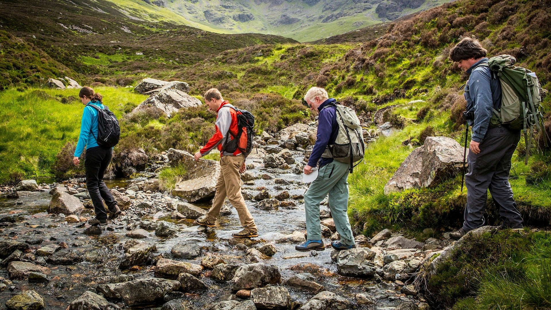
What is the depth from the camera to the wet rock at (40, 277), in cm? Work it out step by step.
Edge pixels: (28, 277), (49, 279)
True span parallel to the image plane ≈ 32.7 cm
Span in the image = √((49 − 28)² + (279 − 277)²) = 21 px
Focal length ≈ 310 px
Depth = focal length × true span / span in the image = 310 × 32.7 / 21 = 482.7 cm
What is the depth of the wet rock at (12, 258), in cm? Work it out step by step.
Edge pixels: (3, 265), (21, 251)
True span parallel to the image plane ≈ 40.2 cm
Span in the image = √((21 − 3)² + (265 − 251)²) = 23 px
Depth = focal length × true span / span in the image = 310 × 40.2 / 23 = 541.8 cm
